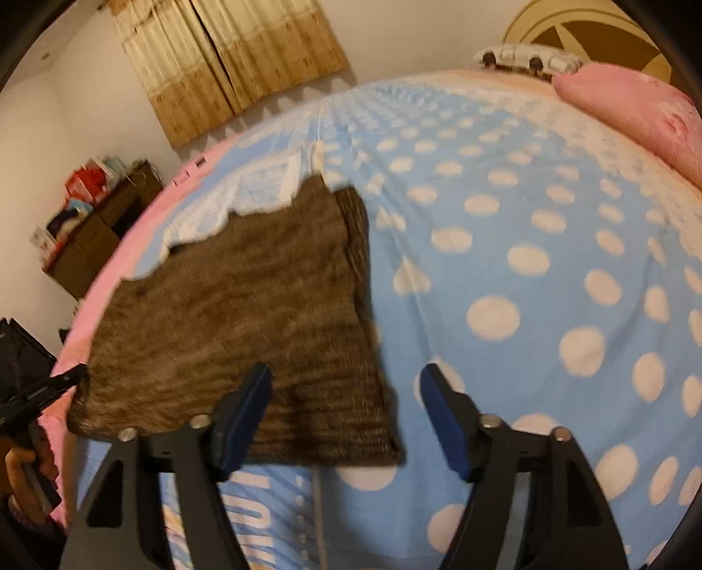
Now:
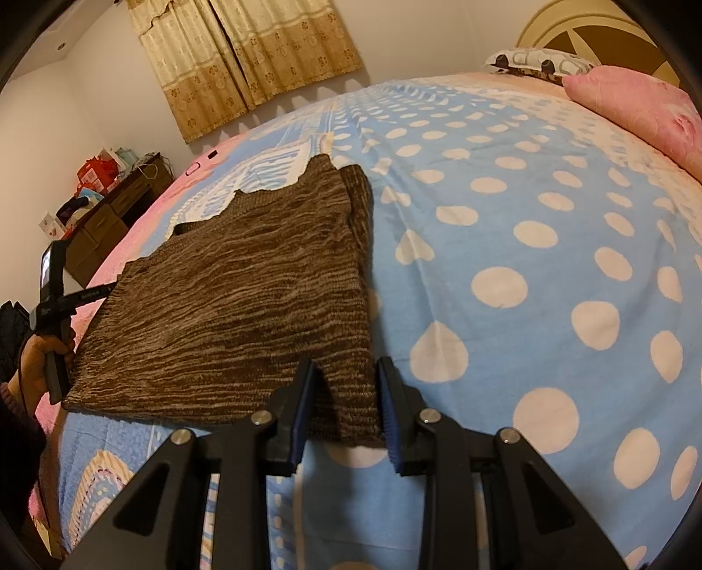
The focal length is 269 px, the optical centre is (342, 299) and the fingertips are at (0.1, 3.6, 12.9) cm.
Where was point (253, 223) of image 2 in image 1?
[250, 248]
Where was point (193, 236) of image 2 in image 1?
[190, 259]
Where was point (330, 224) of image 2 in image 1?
[328, 254]
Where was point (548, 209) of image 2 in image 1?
[540, 230]
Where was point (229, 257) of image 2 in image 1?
[229, 285]
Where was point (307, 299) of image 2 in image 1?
[308, 332]
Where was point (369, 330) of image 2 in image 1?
[372, 361]
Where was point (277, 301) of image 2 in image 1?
[279, 335]
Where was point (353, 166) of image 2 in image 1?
[348, 189]
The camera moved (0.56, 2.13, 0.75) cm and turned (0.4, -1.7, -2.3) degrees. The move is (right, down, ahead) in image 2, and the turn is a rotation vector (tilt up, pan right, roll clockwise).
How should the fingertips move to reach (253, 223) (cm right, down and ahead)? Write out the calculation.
Same point in image 1: (250, 248)
Lens distortion: too large to triangulate
Estimated depth ~ 22.9 cm
Right of the camera ~ -8.2 cm
Down from the camera ~ -6.9 cm
From the fingertips = (right, down, depth) - fingertips = (-8.2, -6.9, 22.9) - (0.1, 3.6, 12.9) = (-8.3, -10.5, 10.0) cm
Between the fingers? no
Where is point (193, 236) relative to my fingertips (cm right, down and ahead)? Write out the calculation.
Same point in image 1: (190, 259)
Lens distortion: too large to triangulate
Estimated depth ~ 27.5 cm
Right of the camera ~ -17.5 cm
Down from the camera ~ -7.3 cm
From the fingertips = (right, down, depth) - fingertips = (-17.5, -7.3, 27.5) - (0.1, 3.6, 12.9) = (-17.6, -10.9, 14.6) cm
Between the fingers? no
